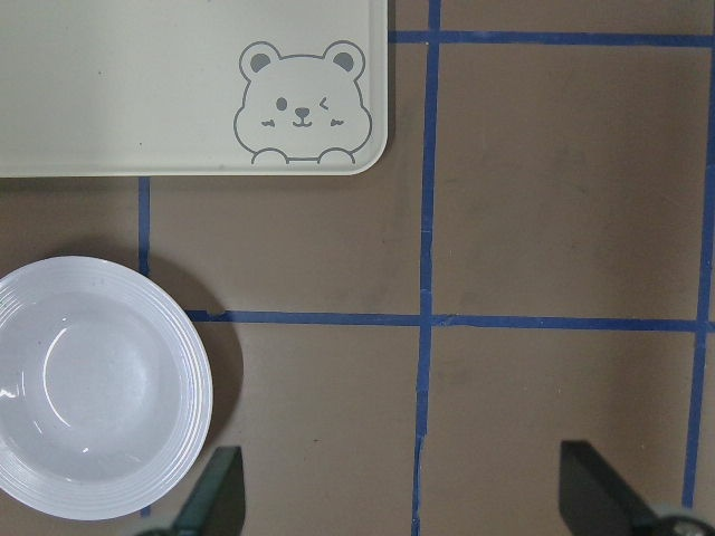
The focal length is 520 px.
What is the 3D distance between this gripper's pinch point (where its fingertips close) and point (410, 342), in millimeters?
293

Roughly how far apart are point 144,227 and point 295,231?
0.130 m

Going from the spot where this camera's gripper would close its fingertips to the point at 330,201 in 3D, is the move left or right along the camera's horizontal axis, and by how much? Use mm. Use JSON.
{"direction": "left", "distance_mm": 37}

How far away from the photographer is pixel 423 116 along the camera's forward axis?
0.434m

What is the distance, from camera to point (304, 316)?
1.481 feet

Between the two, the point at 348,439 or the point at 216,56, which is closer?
the point at 216,56

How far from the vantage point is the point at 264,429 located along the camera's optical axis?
18.16 inches

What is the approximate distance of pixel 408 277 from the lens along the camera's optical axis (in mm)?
446

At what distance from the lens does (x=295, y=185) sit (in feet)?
1.448

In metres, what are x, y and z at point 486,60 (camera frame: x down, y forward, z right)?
(-0.171, 0.429, 0.104)

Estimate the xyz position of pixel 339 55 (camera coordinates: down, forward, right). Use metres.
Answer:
(-0.176, 0.430, -0.017)

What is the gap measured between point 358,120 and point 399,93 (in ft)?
0.134

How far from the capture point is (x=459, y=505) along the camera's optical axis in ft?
1.519

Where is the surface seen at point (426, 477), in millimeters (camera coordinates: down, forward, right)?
(186, 461, 59)

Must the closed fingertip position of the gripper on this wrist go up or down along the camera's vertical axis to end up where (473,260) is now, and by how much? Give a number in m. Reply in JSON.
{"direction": "up", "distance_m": 0.064}

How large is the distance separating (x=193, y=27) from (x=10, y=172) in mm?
200

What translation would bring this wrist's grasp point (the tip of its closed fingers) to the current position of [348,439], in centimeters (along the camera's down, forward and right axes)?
(9.4, 30.0, -2.2)

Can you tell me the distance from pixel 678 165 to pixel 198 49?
0.411 meters

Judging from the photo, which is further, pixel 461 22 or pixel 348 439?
pixel 348 439

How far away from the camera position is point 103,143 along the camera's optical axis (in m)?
0.440

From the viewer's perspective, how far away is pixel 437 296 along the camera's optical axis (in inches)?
17.60

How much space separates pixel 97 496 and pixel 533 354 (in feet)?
1.290

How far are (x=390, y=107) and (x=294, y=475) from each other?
331 millimetres

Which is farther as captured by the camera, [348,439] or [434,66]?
[348,439]

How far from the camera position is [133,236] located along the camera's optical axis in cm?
44.9
